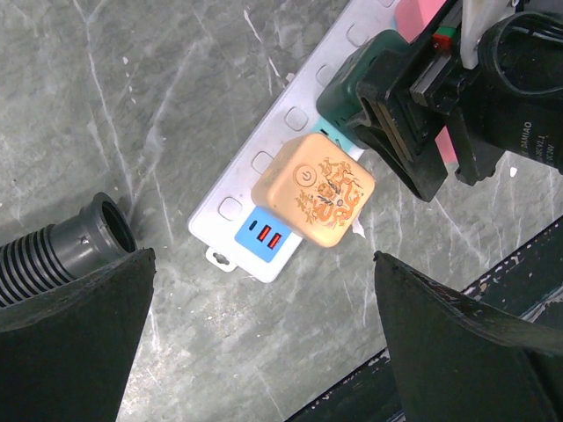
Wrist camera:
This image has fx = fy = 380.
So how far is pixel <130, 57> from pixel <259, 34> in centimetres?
10.2cm
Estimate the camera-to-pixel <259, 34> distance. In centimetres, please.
30.7cm
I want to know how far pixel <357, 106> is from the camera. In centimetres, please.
24.5cm
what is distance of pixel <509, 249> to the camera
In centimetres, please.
38.4cm
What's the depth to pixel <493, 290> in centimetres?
38.1cm
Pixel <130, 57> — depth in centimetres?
28.3cm
